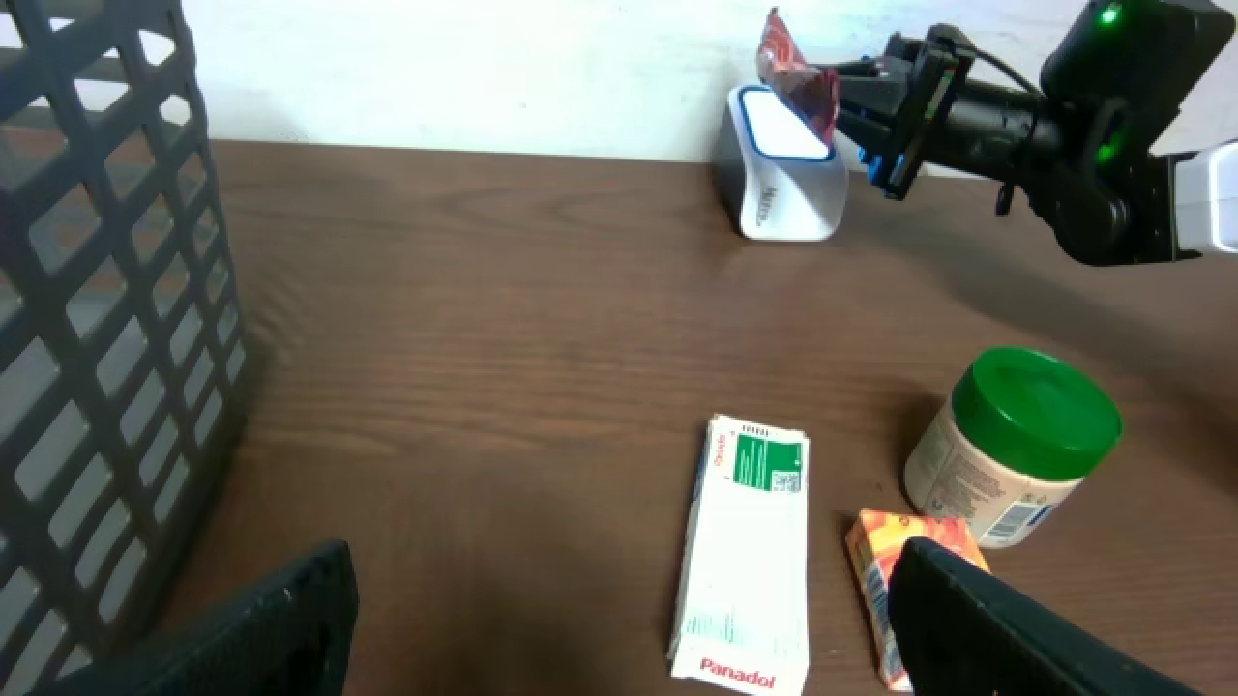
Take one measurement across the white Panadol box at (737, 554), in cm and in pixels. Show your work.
Actual span ≈ 5.3 cm
Opposite edges: (686, 547), (805, 564)
Span in pixels = √((805 - 686)² + (564 - 547)²) = 120 px
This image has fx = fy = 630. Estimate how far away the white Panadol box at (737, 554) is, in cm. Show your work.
Depth = focal length × actual span / span in pixels = 630 × 5.3 / 120 = 27.8 cm
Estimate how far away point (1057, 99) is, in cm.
38.2
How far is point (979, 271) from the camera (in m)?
0.528
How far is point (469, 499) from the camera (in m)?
0.309
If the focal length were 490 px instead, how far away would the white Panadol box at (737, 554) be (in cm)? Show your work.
Depth = focal length × actual span / span in pixels = 490 × 5.3 / 120 = 21.6 cm
